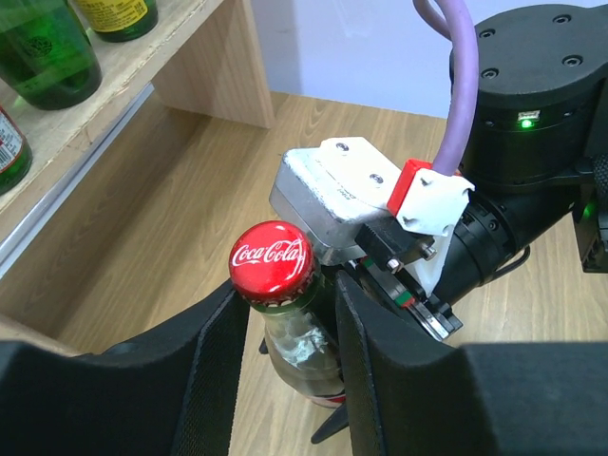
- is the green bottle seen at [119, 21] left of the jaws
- yep
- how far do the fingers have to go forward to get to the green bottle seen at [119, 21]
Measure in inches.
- 9.5 inches
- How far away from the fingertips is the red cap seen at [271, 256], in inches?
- 1.8 inches
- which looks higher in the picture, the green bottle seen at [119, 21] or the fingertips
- the green bottle seen at [119, 21]
